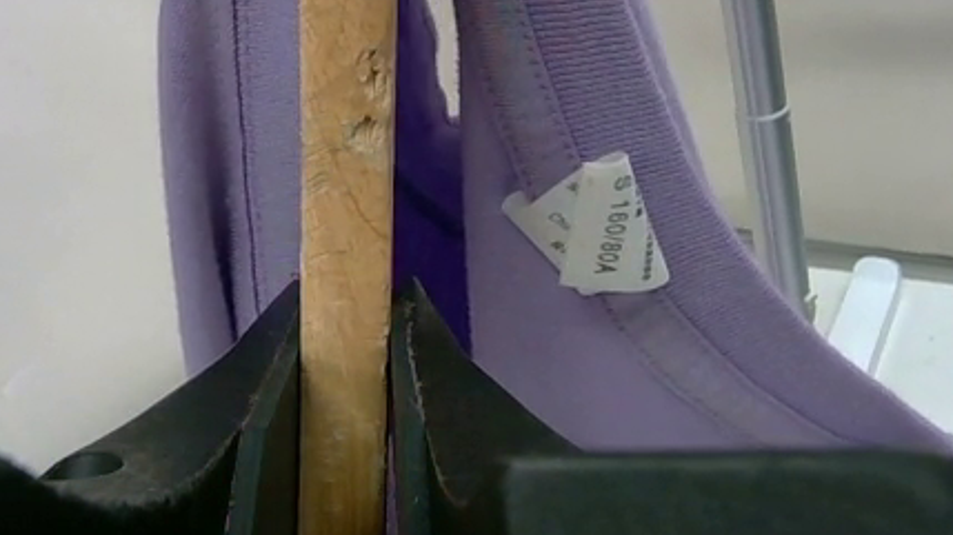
Query: What distance is there between the purple cloth located at (705, 360) and the white label located at (592, 227)? Use metres.
Result: 0.034
Query: Verify: width of the white label located at (592, 227) > 0.008 metres? Reply YES or NO.
Result: YES.
